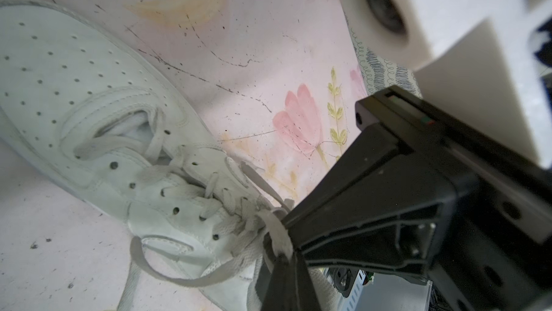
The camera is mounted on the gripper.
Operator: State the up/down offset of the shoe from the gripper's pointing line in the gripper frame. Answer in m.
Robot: 0.052 m up
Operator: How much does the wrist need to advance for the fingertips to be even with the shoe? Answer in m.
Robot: about 0.041 m
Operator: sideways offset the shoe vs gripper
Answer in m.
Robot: 0.101 m to the left
